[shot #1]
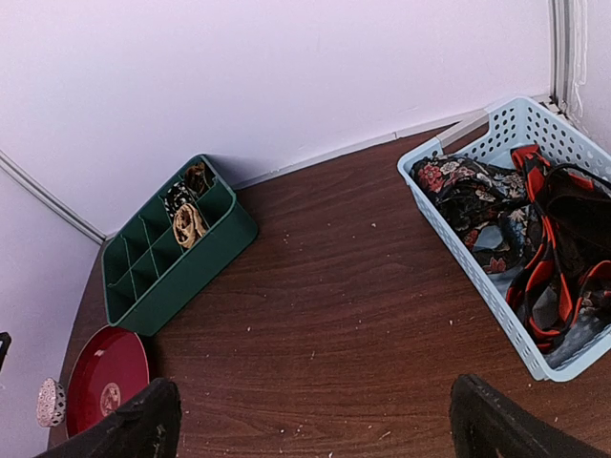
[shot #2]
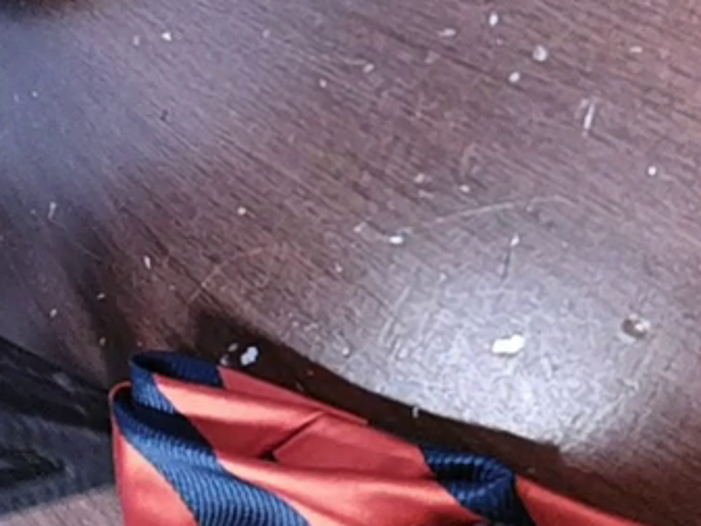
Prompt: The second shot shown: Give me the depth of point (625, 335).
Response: about 9.1 centimeters

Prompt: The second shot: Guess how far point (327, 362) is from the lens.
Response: about 11.9 centimeters

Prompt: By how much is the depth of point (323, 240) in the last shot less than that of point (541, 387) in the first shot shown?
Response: 11.7 centimeters

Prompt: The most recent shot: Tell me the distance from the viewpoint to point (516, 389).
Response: about 10.1 centimeters

